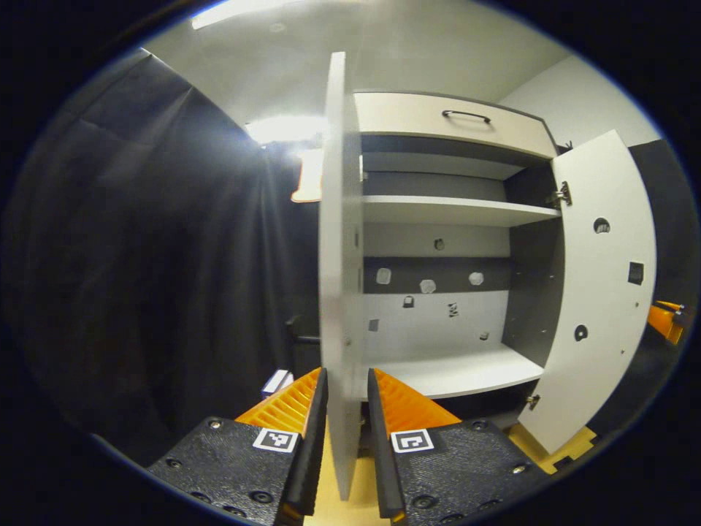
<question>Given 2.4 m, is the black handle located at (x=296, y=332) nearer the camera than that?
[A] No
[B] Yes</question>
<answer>B</answer>
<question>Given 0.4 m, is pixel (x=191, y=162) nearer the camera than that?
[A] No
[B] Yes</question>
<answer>A</answer>
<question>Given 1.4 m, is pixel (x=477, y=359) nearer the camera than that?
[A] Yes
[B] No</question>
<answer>A</answer>
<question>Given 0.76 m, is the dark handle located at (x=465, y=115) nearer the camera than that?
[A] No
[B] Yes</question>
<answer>B</answer>
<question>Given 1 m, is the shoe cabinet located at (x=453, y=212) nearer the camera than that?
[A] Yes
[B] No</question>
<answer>A</answer>
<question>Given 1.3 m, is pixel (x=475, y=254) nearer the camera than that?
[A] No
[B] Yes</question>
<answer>B</answer>
